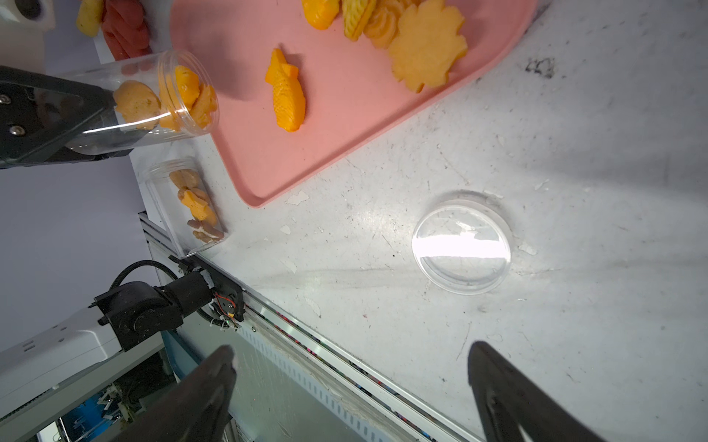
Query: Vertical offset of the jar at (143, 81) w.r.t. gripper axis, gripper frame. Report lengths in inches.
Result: Up: 3.5 in.
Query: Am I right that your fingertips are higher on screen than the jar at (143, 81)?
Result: No.
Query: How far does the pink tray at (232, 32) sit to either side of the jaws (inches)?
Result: Left: 4.6 in.
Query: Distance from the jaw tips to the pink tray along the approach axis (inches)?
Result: 9.0 in.
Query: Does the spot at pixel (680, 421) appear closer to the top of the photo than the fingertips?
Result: No.
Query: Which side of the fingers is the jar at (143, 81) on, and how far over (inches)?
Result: Left: 6.6 in.
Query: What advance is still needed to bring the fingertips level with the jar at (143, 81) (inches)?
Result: 6.2 in.
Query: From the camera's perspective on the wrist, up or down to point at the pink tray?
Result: Up.
